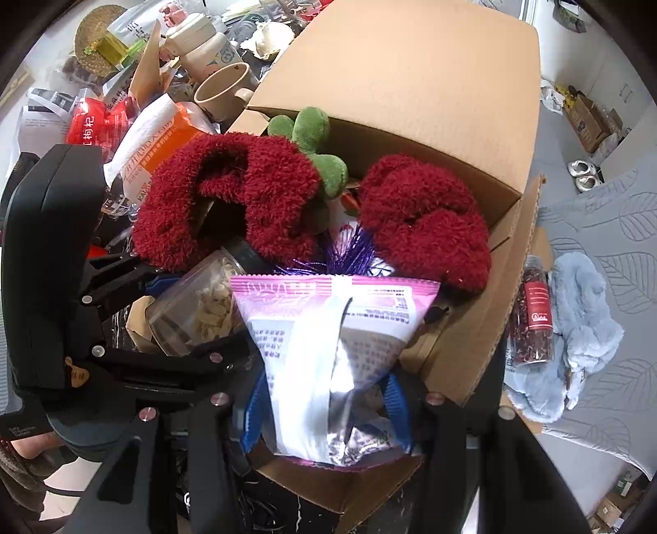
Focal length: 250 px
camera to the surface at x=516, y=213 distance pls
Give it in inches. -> 4.8 in, roughly.
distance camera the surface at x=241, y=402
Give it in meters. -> It's about 0.073 m away.
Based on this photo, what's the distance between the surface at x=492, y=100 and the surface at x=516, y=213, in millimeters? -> About 80 mm, straight-line.
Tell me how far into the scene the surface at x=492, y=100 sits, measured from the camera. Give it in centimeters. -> Around 10.7 cm.
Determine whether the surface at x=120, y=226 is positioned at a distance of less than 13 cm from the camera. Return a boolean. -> False
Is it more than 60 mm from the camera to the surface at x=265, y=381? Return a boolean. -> True
